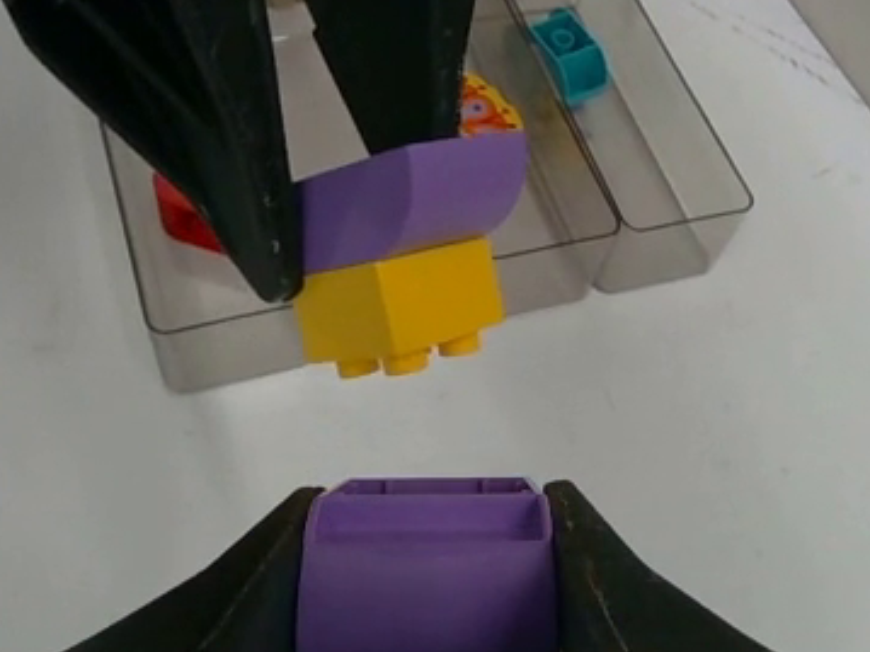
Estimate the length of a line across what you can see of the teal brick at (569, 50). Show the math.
True size ≈ 6.0 cm
Edges: (549, 10), (592, 97)
Size in the image = √((592 − 549)² + (97 − 10)²) = 97 px
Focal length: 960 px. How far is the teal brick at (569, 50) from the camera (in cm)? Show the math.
Depth = focal length × true size / size in the image = 960 × 6.0 / 97 = 59.4 cm
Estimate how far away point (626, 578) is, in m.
0.10
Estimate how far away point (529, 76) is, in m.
0.55
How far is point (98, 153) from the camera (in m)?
0.53
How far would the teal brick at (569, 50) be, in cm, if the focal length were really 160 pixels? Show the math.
Depth = focal length × true size / size in the image = 160 × 6.0 / 97 = 9.9 cm
